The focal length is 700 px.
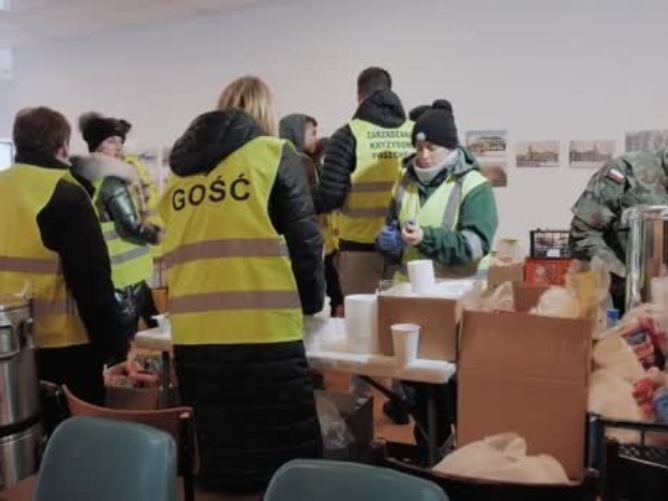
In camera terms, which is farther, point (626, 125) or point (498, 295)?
point (626, 125)

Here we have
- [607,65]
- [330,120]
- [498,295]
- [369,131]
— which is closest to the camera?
[498,295]

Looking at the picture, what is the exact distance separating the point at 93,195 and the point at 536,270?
1960mm

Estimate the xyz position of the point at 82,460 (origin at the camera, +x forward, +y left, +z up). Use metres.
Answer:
(1.31, 0.47, -0.40)

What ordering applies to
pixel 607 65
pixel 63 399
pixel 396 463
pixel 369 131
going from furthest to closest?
pixel 607 65 → pixel 369 131 → pixel 63 399 → pixel 396 463

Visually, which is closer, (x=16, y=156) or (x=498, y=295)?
(x=498, y=295)

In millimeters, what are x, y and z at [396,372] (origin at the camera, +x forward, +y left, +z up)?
(1741, -155, -305)

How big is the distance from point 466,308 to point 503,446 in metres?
0.41

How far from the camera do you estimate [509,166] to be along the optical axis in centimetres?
462

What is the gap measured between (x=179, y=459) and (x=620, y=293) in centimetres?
146

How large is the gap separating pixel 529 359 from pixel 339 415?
89cm

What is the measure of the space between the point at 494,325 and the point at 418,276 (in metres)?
0.36

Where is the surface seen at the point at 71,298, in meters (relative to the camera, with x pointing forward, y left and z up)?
(2.25, 0.85, -0.15)

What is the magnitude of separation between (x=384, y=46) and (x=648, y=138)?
186 centimetres

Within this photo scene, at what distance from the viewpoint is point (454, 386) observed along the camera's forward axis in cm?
174

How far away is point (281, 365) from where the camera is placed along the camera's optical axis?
6.16 ft

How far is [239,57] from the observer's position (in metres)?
5.58

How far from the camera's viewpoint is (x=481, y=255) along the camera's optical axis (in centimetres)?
250

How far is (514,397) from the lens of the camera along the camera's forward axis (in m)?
1.48

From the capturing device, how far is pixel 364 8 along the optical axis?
16.3 feet

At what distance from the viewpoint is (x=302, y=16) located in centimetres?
524

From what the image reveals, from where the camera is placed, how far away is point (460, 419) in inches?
60.4

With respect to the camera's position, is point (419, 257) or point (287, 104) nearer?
point (419, 257)
